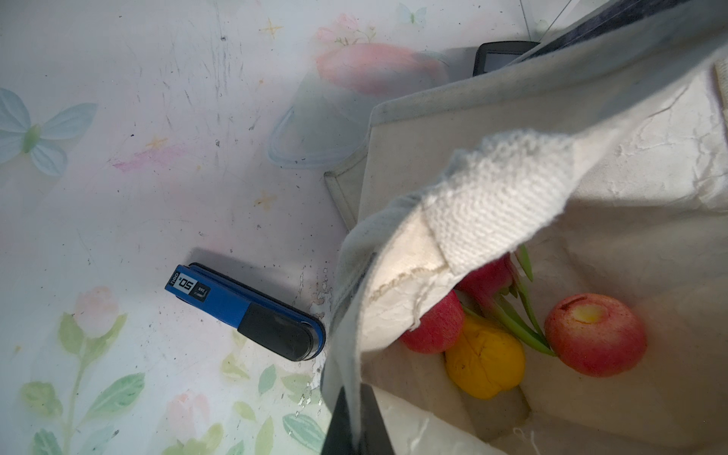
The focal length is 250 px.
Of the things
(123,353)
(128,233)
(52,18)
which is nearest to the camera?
(123,353)

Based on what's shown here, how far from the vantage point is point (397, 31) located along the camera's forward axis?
1.131ft

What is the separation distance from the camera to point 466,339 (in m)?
0.194

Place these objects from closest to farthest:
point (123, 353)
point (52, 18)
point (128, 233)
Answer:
point (123, 353) → point (128, 233) → point (52, 18)

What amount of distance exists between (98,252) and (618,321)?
0.455m

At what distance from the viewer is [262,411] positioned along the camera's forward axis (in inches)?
9.58

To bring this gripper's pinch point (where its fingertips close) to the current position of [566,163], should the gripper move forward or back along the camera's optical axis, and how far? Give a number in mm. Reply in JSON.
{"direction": "back", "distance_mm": 40}

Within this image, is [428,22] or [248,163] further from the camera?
[428,22]

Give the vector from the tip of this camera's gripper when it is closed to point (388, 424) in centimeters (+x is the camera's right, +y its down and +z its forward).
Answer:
(1.5, 2.4, 1.8)

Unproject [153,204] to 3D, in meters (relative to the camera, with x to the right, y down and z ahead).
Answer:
(-0.216, -0.039, 0.272)

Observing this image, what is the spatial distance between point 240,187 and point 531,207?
0.944 ft

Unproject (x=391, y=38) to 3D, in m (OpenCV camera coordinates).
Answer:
(0.047, -0.256, 0.342)

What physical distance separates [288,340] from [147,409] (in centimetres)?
15.6

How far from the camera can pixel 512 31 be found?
0.368 m

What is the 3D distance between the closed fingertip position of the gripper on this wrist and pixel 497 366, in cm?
14.2

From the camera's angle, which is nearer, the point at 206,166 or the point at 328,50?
the point at 206,166

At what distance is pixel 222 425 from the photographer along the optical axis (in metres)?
0.239

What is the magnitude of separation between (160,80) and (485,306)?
1.355 feet

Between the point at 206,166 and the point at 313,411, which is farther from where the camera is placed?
the point at 206,166

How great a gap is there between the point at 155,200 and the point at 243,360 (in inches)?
7.24

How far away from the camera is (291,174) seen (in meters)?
0.294

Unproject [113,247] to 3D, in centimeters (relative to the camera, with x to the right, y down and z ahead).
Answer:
(-24.9, 0.4, 26.2)

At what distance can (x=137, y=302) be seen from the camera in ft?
0.832

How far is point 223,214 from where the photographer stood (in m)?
0.278

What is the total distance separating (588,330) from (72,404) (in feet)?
1.423

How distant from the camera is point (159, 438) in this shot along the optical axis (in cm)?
23.3

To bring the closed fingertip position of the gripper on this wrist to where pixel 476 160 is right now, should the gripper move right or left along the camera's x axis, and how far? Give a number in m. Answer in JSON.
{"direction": "right", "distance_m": 0.027}
